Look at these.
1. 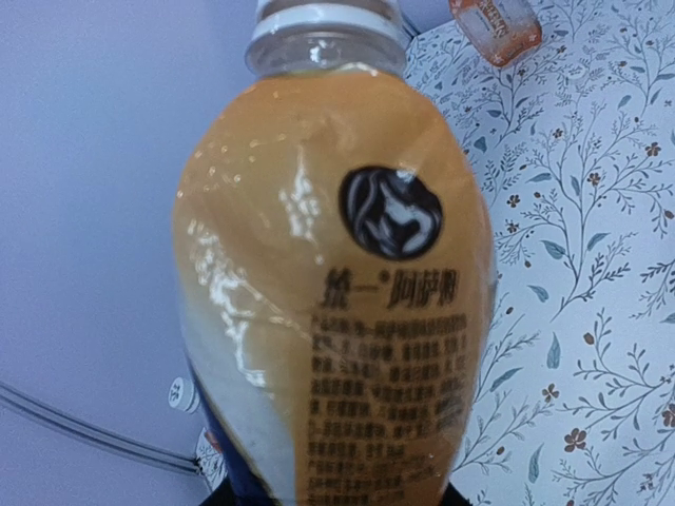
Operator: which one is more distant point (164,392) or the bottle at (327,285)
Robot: Of point (164,392) and the bottle at (327,285), the one farther from the camera is point (164,392).
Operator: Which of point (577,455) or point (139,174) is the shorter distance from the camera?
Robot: Of point (577,455) and point (139,174), the one in front from the camera's view is point (577,455).
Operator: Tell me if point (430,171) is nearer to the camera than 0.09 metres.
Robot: Yep.
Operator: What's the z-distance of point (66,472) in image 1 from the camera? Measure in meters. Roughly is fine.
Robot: Point (66,472) in image 1 appears at a camera distance of 0.38 metres.
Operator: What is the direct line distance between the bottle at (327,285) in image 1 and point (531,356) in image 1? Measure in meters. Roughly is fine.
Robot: A string stretched from the bottle at (327,285) in image 1 to point (531,356) in image 1 would measure 0.30 metres.
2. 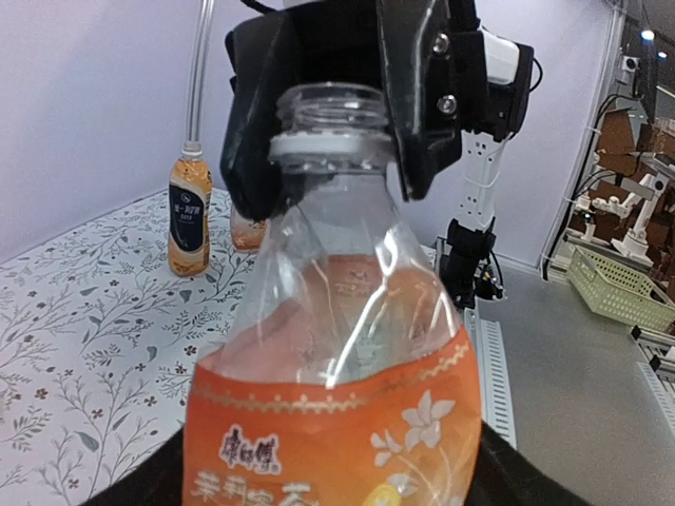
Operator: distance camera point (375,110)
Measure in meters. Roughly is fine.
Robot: Measured from the camera, point (375,110) is 0.08 metres away.
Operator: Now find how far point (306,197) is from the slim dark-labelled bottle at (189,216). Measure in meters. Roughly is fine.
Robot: In the real scene, the slim dark-labelled bottle at (189,216) and point (306,197) are separated by 0.48 metres, point to point.
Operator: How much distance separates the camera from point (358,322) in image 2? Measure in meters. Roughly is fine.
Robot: From the lens, point (358,322) in image 2 is about 0.07 metres away.
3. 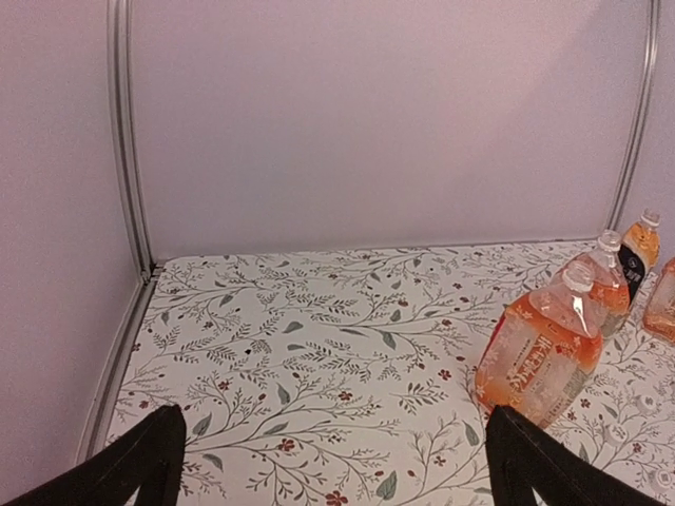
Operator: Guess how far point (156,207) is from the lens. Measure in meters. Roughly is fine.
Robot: Relative to the camera, point (156,207) sits at a depth of 0.59 metres.
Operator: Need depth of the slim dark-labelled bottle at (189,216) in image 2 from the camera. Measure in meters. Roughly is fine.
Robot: Measured from the camera, the slim dark-labelled bottle at (189,216) in image 2 is 0.51 metres away.
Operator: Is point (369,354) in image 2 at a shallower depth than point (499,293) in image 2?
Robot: Yep.
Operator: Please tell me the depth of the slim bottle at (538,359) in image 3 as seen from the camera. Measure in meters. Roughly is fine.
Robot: The camera sees the slim bottle at (538,359) in image 3 at a depth of 0.30 metres.
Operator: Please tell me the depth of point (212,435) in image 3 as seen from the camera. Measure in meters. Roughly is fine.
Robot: In camera coordinates, point (212,435) in image 3 has a depth of 0.32 metres.
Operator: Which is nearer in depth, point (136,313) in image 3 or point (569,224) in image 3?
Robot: Of point (569,224) in image 3 and point (136,313) in image 3, the one nearer the lens is point (136,313) in image 3.
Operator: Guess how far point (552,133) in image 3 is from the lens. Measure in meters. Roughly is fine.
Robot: The camera depth at point (552,133) in image 3 is 0.67 metres.
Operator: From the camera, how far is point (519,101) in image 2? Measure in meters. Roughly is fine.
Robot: The depth of point (519,101) in image 2 is 0.39 metres.
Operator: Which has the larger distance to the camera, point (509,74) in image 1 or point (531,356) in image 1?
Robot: Between point (509,74) in image 1 and point (531,356) in image 1, the one lying at greater depth is point (509,74) in image 1.
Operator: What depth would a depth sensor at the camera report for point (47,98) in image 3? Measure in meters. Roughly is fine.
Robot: The z-distance from the camera to point (47,98) in image 3 is 0.29 metres.
